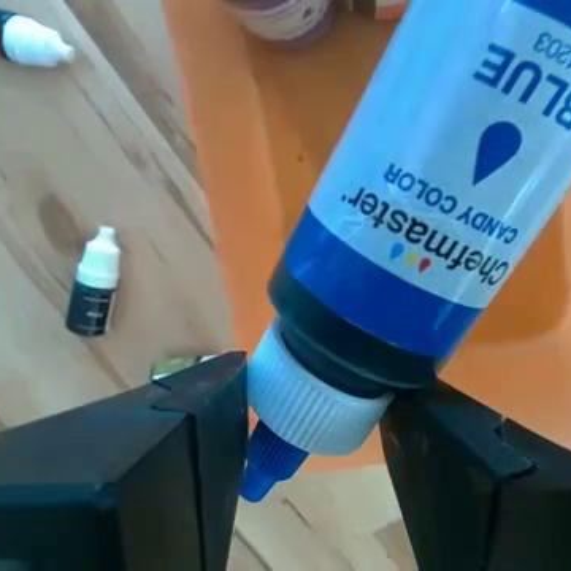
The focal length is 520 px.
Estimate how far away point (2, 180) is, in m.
0.237
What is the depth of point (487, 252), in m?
0.071
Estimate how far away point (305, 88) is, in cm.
20.2
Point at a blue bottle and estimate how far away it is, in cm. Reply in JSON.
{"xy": [508, 78], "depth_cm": 6.2}
